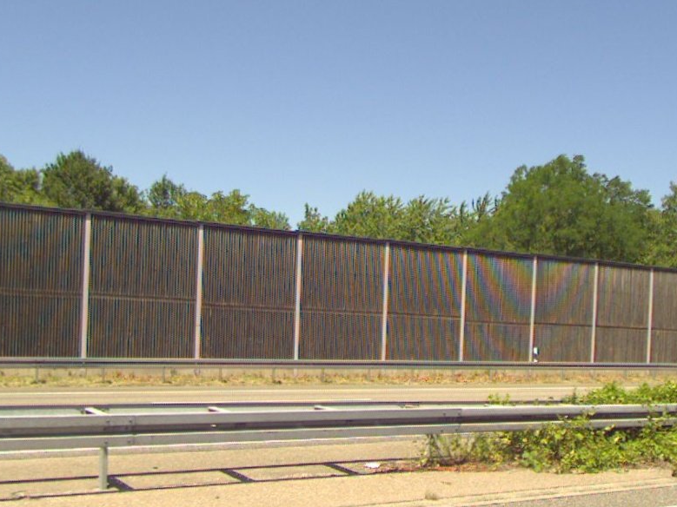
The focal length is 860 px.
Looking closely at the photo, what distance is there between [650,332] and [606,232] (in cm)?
1083

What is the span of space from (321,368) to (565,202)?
77.4 feet

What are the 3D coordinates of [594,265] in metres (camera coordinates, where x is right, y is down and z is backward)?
(12.08, 0.61, -40.94)

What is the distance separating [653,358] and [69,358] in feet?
88.1

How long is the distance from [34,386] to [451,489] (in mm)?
16010

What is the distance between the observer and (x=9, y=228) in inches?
1055

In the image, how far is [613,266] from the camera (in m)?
41.6

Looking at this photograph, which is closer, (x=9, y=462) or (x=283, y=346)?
(x=9, y=462)

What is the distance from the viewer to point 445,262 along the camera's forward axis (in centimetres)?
3606

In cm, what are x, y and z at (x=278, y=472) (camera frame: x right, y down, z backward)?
(-65, 227, -902)

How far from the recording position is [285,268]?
3196 centimetres

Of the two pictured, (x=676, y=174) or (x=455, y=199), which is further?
(x=455, y=199)

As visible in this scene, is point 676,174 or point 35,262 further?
point 676,174

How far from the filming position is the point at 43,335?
2712 cm

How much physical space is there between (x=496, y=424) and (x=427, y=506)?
129 inches

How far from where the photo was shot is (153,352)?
26779 mm

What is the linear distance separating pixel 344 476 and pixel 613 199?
1749 inches

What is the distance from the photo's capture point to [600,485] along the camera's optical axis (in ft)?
28.9

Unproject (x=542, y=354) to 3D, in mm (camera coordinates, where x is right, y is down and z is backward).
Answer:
(9283, 4480, -39081)

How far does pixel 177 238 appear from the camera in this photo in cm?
2985

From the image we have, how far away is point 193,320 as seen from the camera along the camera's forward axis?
29982mm

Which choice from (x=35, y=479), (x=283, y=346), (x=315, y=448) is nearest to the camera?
(x=35, y=479)

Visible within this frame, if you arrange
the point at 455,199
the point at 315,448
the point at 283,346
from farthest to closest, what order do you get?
1. the point at 455,199
2. the point at 283,346
3. the point at 315,448
